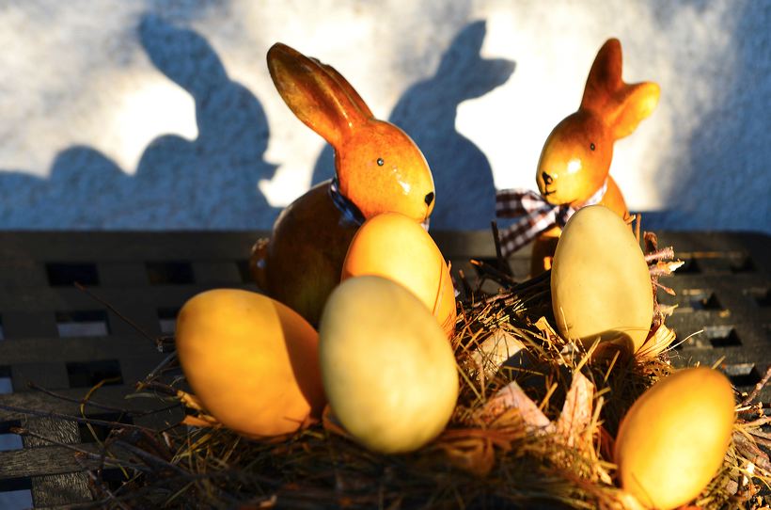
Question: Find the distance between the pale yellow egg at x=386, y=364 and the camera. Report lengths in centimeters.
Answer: 37.6 centimeters

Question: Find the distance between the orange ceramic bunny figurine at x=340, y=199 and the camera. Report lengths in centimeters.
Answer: 51.9 centimeters

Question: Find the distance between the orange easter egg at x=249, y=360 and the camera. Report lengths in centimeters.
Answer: 39.8 centimeters

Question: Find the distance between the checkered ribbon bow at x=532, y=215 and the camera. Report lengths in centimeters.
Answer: 59.7 centimeters

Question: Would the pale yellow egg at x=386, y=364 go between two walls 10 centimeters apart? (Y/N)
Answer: Y

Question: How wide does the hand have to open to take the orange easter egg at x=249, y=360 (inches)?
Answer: 1.7 inches

